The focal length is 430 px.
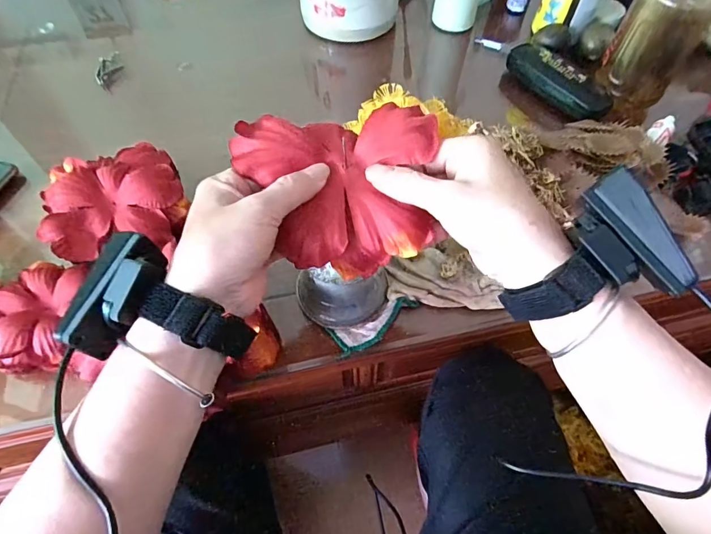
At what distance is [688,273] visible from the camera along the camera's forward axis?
0.214 metres

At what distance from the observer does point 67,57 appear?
181.7 centimetres

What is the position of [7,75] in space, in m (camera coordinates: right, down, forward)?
(-1.453, -0.796, 1.780)

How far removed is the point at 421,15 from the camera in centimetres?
76.6

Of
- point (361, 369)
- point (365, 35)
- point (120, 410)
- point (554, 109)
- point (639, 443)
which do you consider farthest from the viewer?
point (365, 35)

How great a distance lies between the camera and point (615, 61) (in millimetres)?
544

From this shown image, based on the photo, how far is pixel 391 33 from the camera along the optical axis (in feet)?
2.292

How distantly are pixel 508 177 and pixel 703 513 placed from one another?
0.720 ft

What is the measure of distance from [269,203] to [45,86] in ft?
7.189

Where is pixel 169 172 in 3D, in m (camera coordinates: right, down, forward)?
(-0.184, -0.094, 0.422)

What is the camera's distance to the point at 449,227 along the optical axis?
26.5 cm

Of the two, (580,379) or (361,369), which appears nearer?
(580,379)

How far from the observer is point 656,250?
0.715ft

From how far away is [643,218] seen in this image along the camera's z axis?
221mm

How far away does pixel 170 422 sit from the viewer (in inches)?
9.00

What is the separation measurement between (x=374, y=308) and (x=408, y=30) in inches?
23.84

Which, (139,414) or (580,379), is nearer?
(139,414)

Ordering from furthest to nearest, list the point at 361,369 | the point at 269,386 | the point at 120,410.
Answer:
the point at 361,369
the point at 269,386
the point at 120,410

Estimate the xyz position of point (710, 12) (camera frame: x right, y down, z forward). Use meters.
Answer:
(0.387, -0.278, 0.466)

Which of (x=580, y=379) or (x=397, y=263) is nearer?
(x=580, y=379)

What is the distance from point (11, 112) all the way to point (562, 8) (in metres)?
2.174

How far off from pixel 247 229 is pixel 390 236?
95 millimetres

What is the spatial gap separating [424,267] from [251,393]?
0.208m
